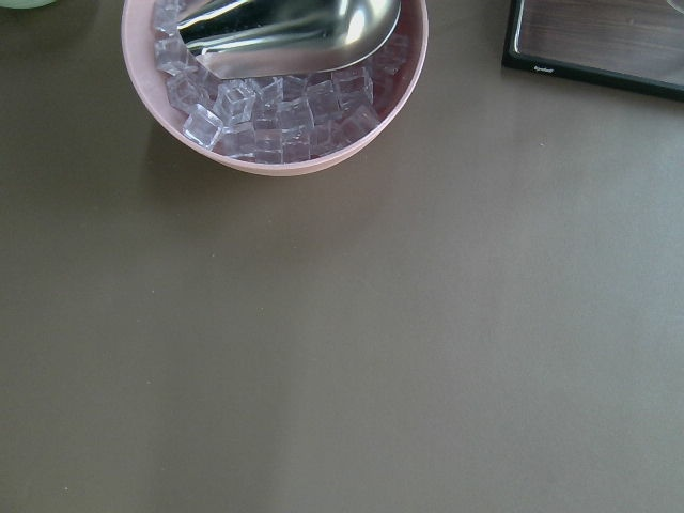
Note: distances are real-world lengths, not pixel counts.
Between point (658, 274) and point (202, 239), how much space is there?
0.372 m

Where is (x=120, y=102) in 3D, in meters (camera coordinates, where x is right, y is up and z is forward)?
(-0.187, 0.128, 0.413)

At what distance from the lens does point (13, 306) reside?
0.384 m

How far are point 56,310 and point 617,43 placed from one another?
517mm

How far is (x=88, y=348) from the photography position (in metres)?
0.381

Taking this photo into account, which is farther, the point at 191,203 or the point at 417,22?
the point at 191,203

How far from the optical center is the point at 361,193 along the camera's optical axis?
1.332 feet

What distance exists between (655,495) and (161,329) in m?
0.400

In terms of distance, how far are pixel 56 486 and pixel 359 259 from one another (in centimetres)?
28.4

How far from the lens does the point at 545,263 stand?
1.317 feet

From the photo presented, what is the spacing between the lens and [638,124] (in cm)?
42.3

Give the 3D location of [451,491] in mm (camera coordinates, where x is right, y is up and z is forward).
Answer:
(81, -178, 372)

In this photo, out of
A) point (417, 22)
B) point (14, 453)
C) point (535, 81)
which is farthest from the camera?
point (535, 81)

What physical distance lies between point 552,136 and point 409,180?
12.8cm

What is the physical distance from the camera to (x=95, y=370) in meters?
0.378

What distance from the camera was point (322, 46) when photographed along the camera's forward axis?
0.327 metres

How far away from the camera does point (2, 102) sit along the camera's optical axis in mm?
410

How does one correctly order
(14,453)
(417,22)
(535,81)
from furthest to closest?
1. (535,81)
2. (14,453)
3. (417,22)

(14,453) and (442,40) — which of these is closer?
(14,453)

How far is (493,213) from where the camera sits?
40.7cm

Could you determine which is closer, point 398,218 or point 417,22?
point 417,22

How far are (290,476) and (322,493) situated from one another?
0.089 ft

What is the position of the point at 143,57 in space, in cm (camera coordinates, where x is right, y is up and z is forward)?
(-13.7, 13.6, 33.9)
